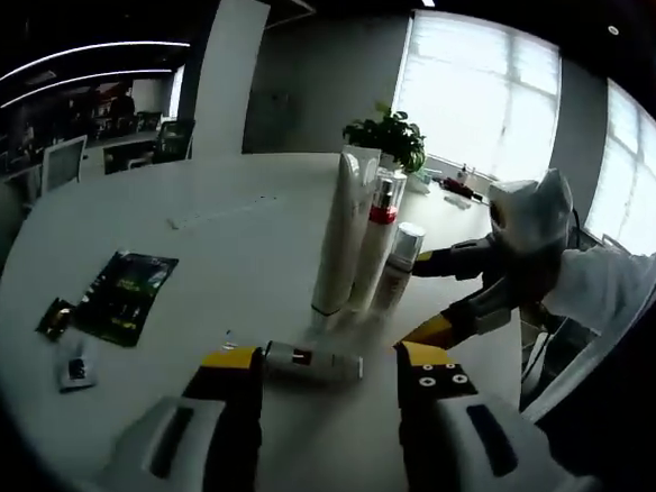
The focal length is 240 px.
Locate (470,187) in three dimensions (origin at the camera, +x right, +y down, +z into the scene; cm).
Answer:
(99.6, -40.7, 140.8)

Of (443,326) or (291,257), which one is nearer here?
(443,326)

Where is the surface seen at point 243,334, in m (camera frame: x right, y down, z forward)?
(-0.086, 0.090, 0.218)

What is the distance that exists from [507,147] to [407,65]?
1.399 m

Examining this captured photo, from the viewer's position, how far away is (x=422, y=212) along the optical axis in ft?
2.317

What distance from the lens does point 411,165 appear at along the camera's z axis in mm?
976

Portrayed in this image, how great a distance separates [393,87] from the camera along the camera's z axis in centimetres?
206.2

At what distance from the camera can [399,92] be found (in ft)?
6.923

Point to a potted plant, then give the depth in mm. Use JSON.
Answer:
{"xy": [389, 138], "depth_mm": 911}

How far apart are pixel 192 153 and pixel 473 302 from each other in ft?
9.256

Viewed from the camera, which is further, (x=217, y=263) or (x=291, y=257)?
(x=291, y=257)

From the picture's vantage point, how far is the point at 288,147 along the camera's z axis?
3008 millimetres

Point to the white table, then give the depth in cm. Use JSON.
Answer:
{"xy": [193, 260], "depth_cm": 30.2}

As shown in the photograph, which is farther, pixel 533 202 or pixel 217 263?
pixel 217 263

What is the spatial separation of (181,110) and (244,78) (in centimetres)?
87.6

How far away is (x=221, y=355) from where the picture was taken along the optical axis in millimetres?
96

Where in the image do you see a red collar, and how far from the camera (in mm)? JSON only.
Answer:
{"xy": [383, 213], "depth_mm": 225}

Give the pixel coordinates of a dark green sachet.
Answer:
(127, 294)

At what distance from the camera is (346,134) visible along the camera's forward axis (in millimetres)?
959

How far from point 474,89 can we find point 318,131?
75.64 inches

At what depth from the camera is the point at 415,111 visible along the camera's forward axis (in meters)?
2.127

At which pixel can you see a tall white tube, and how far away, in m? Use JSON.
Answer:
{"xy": [343, 234], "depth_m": 0.182}
